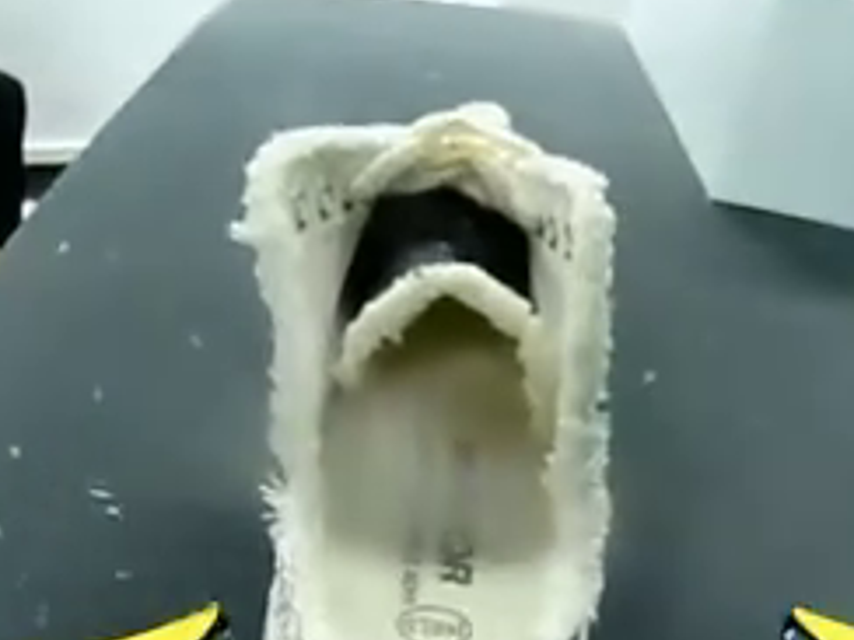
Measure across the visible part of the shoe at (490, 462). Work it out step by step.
Actual span ≈ 7.3 cm
Endpoints: (278, 475), (607, 455)
Apparent span = √((607 − 278)² + (475 − 455)²) = 330 px
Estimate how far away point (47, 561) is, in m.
0.178
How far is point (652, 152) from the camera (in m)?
0.454
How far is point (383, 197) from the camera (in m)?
0.214
